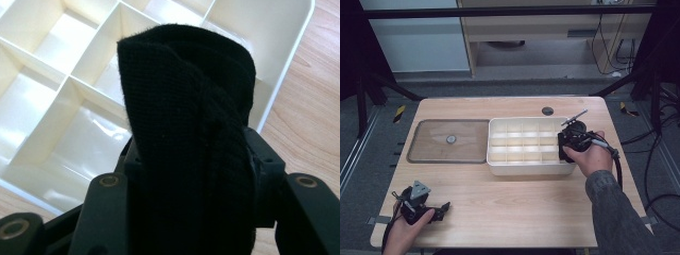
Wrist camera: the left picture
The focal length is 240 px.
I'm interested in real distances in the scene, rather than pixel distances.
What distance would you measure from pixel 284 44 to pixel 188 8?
0.101m

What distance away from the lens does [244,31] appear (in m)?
0.214

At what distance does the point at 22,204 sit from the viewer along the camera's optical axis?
0.587ft

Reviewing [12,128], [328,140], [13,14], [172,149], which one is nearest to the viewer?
[172,149]

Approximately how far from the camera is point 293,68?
0.229m

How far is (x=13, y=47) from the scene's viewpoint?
0.496ft

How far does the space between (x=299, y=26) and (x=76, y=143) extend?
18.0cm

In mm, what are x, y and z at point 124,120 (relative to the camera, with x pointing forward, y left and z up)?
(197, 37, 6)

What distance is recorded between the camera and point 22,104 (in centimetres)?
18.9

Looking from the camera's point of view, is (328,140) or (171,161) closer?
(171,161)

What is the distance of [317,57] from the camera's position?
0.235 metres

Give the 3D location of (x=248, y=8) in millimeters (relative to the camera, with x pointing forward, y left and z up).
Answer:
(191, -64, 97)

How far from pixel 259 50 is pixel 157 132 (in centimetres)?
18.6

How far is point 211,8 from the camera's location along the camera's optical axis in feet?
0.615

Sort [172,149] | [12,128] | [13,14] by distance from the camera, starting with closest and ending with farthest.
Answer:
[172,149]
[13,14]
[12,128]

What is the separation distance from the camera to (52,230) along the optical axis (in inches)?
2.49

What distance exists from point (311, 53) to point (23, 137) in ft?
0.897

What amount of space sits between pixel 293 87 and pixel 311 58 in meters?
0.039

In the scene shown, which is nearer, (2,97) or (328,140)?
(2,97)

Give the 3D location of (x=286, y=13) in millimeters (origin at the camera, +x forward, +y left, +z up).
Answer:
(171, -85, 83)

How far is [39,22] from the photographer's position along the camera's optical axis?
0.608ft

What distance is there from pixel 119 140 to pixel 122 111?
1.38 inches

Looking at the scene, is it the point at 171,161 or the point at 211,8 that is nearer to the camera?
the point at 171,161
